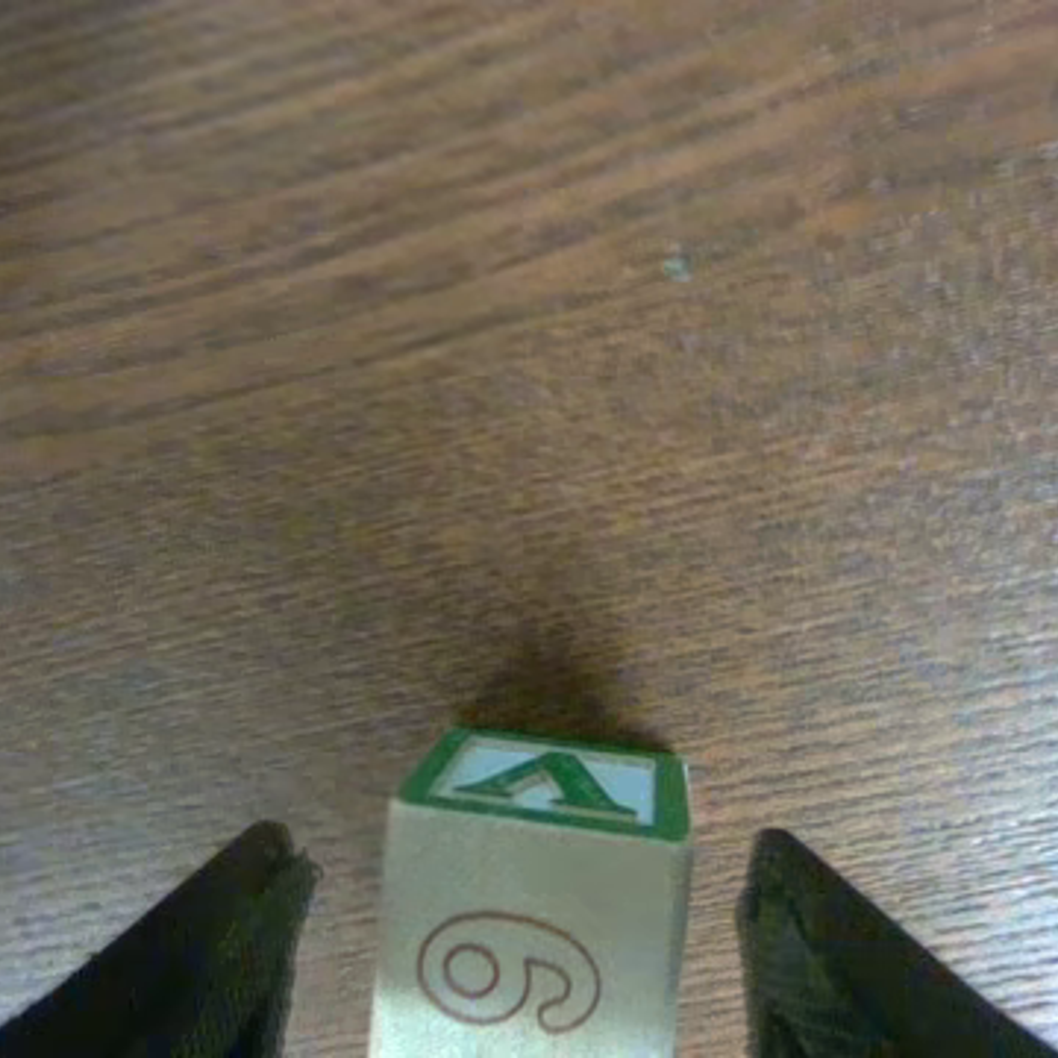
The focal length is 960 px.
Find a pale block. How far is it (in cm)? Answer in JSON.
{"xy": [539, 853], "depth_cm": 8.9}
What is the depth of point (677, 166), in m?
0.115
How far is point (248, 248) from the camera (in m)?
0.123
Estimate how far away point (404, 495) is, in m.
0.122
